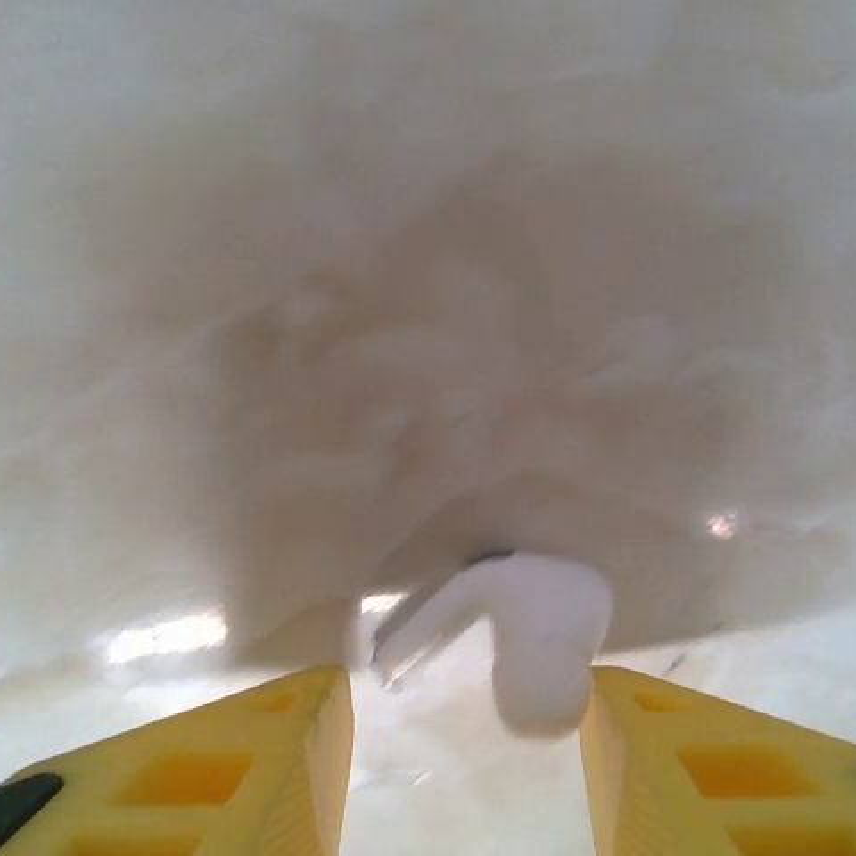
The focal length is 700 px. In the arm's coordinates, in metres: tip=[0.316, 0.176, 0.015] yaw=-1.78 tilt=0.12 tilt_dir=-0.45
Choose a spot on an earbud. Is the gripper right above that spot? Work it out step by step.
Earbud: pixel (539, 632)
Where the gripper would land: (466, 663)
Offset right in the image ≈ 0.010 m
Offset up in the image ≈ 0.008 m
Image right, in the arm's axes = (cos(yaw), sin(yaw)) = (cos(-1.78), sin(-1.78)) = (-0.208, -0.978)
Image up, in the arm's axes = (-sin(yaw), cos(yaw)) = (0.978, -0.208)
Move = offset right × image right + offset up × image up = 0.010 × (-0.208, -0.978) + 0.008 × (0.978, -0.208) = (0.006, -0.011) m
Goal = tip + move = (0.316, 0.176) + (0.006, -0.011) = (0.322, 0.165) m
Length of the move = √(0.006² + (-0.011)²) = 0.013 m
Lined up (within 0.02 m)? 0.013 < 0.02, so yes
